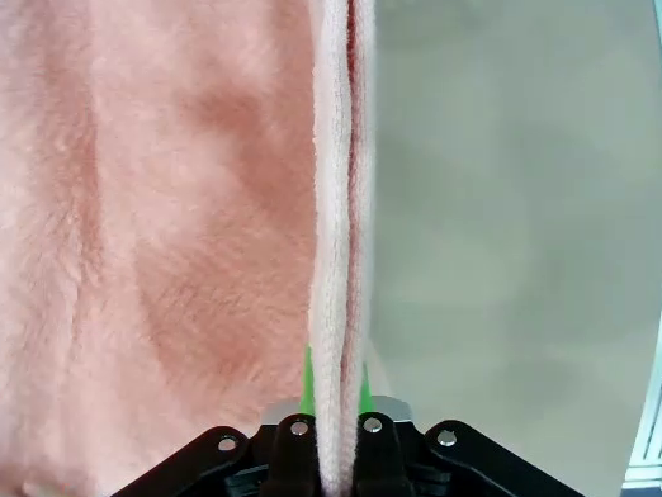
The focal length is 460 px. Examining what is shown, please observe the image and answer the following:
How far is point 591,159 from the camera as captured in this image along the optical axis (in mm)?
437

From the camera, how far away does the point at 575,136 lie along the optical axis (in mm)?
440

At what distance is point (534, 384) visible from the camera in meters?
0.492

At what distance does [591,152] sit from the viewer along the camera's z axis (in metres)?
0.436

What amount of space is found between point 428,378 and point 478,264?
152mm

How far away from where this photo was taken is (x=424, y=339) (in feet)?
1.733

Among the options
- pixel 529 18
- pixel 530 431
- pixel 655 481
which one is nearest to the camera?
pixel 529 18

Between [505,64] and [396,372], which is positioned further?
[396,372]

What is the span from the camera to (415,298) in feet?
1.721

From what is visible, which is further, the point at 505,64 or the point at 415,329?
the point at 415,329

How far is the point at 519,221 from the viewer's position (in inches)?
18.66

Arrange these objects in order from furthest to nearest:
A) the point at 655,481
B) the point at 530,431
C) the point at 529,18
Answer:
the point at 655,481
the point at 530,431
the point at 529,18

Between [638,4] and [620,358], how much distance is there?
41.2 centimetres

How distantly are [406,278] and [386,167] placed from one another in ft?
0.421

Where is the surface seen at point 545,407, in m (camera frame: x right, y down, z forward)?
(0.258, 0.192, 0.491)

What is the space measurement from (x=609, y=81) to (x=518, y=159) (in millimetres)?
141

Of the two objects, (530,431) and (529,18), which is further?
(530,431)

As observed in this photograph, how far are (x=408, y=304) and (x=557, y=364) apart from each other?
192 mm

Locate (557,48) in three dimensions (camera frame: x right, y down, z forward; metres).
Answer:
(0.248, -0.220, 0.430)

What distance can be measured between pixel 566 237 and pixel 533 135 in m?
0.118

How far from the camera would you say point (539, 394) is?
1.613 ft

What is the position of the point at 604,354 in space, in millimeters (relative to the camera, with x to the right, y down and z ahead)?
(317, 123, 460)

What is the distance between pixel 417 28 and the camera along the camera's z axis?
0.477 metres
